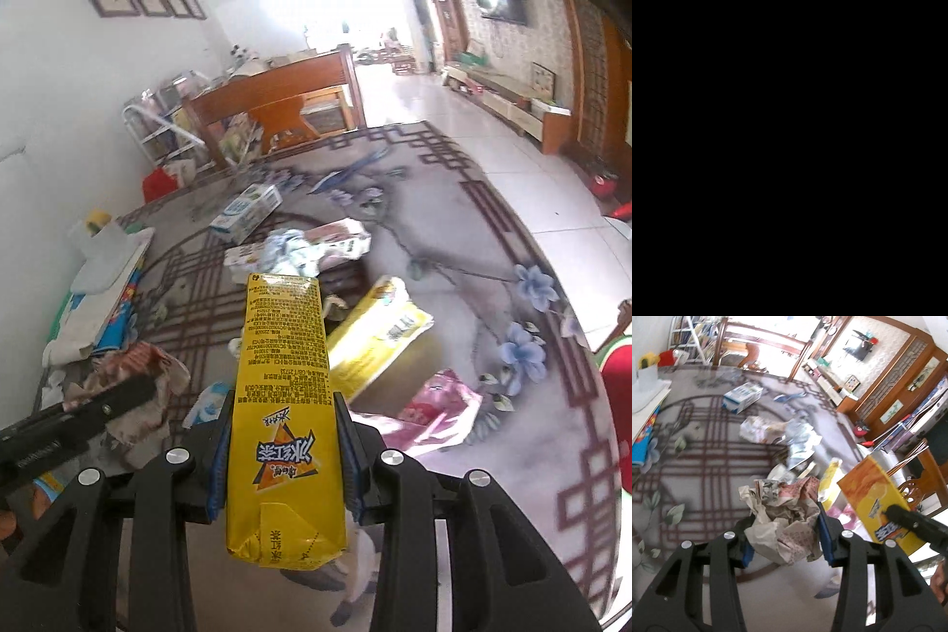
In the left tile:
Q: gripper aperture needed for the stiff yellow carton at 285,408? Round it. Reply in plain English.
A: That'd be about 4 cm.
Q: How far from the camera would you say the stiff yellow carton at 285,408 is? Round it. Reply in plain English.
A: Depth: 10 cm.
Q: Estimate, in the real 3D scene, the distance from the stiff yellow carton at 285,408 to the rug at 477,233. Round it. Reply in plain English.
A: Just about 35 cm.
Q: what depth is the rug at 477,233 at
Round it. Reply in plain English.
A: Somewhere near 30 cm.
